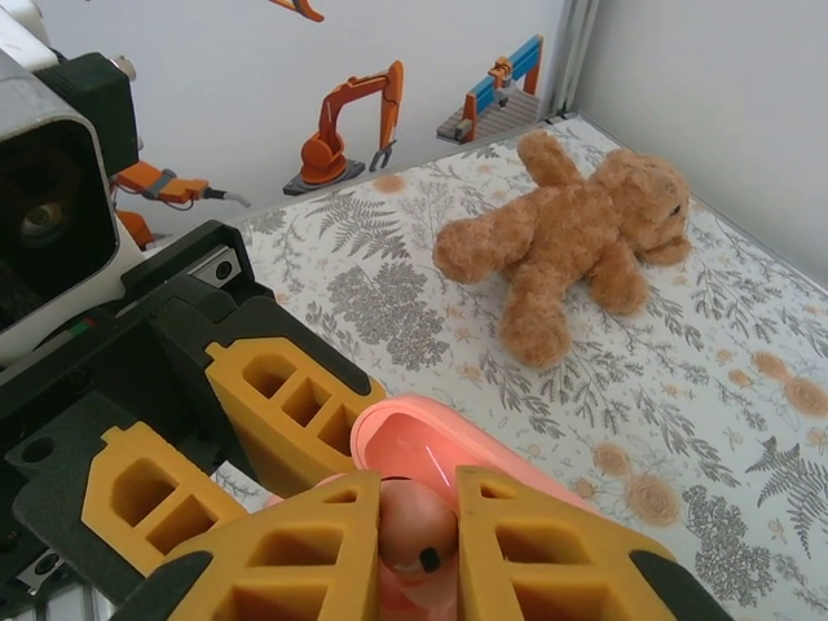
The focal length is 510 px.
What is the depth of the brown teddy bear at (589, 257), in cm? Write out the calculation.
Real span: about 16.4 cm
Edges: (520, 196), (643, 305)
Apparent span = sqrt((643 - 520)^2 + (305 - 196)^2) = 164 px
Distance from the camera = focal length * real span / apparent span = 510 * 16.4 / 164 = 51.0 cm
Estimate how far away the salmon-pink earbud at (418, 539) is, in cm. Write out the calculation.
Real span: about 1.5 cm
Edges: (418, 483), (418, 578)
Apparent span = 578 - 483 = 95 px
Distance from the camera = focal length * real span / apparent span = 510 * 1.5 / 95 = 8.1 cm
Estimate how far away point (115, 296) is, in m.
0.14
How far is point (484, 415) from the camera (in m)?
0.45
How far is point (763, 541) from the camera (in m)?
0.39
